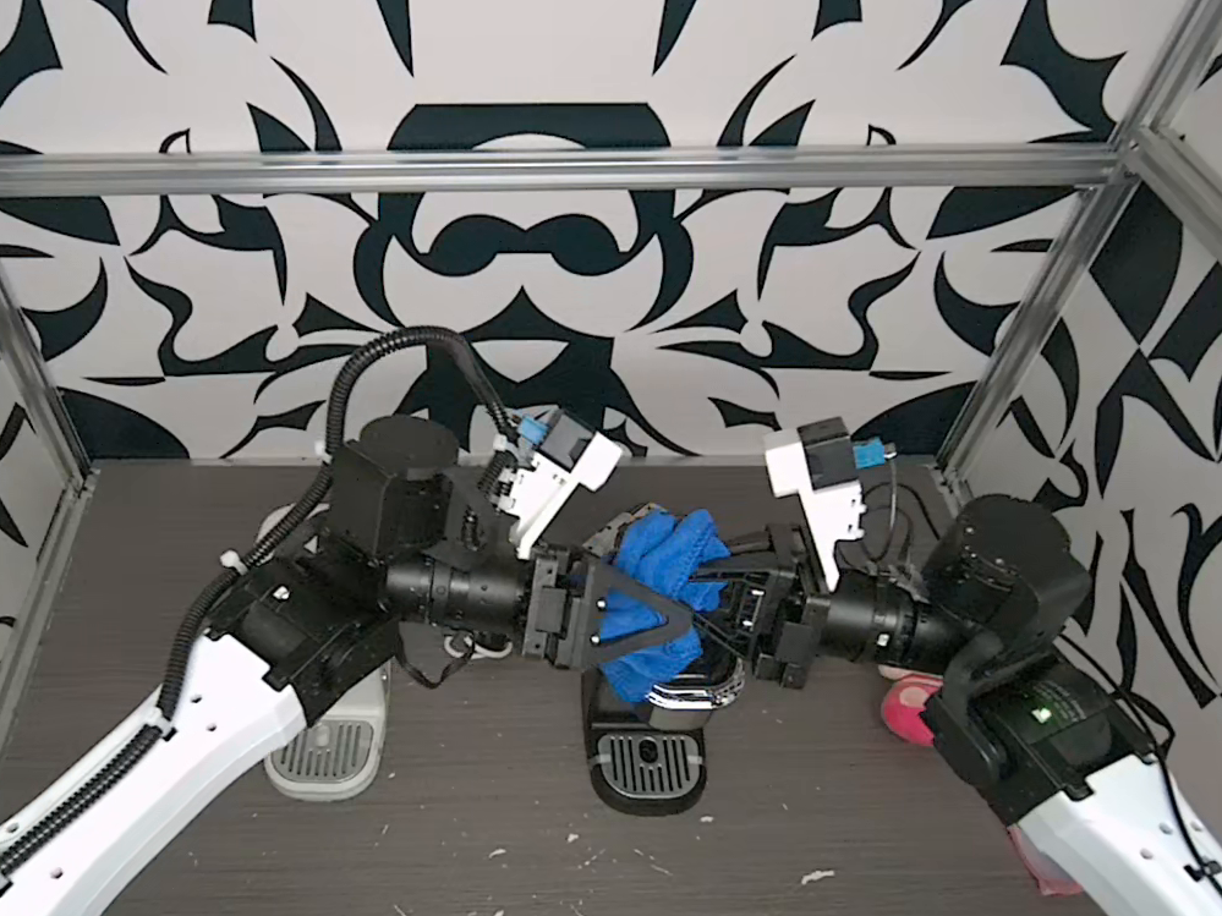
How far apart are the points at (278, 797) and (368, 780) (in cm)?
9.1
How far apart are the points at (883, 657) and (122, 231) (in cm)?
87.9
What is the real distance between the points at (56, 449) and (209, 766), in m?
0.887
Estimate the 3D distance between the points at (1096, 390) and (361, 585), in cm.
89.9
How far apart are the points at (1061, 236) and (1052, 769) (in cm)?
78.0
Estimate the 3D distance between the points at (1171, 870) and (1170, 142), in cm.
77.3
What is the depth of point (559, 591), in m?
0.534
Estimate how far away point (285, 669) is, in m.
0.478
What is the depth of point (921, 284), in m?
1.061
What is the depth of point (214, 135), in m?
0.926
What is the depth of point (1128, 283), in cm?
98.9
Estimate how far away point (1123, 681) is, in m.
0.956
